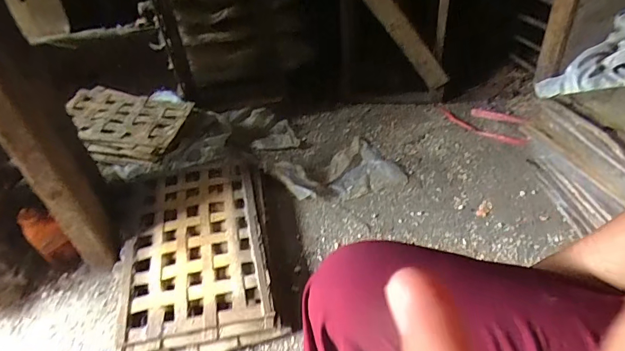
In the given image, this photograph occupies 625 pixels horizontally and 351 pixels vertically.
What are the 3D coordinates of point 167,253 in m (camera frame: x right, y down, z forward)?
(-0.354, 0.190, 0.981)

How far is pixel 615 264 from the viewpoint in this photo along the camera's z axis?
0.44m

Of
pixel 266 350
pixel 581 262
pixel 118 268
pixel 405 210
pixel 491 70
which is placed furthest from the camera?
pixel 491 70

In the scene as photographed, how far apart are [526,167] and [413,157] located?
13.32 inches

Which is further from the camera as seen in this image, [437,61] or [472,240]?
[437,61]

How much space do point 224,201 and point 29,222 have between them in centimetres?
45.9

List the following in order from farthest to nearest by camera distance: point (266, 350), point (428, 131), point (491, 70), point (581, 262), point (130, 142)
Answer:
point (491, 70) → point (428, 131) → point (130, 142) → point (266, 350) → point (581, 262)

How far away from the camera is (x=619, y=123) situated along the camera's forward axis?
0.96 meters

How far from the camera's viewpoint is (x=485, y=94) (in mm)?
1566

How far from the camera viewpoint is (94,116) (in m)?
1.31

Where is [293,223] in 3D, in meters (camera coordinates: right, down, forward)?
(-0.055, 0.136, 1.141)

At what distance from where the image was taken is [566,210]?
1072 millimetres

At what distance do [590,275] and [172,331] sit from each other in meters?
0.74

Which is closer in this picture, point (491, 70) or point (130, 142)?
point (130, 142)

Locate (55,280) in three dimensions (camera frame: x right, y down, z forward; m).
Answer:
(-0.660, 0.270, 1.037)

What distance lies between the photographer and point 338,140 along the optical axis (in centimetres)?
143.2

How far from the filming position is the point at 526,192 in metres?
1.15

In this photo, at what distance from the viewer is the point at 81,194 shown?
926mm

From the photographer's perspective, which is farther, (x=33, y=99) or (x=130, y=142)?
(x=130, y=142)

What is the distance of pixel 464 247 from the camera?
3.406 feet

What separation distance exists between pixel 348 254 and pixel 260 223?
2.204 feet

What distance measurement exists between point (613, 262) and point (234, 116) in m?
1.22

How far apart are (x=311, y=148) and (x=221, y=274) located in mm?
606
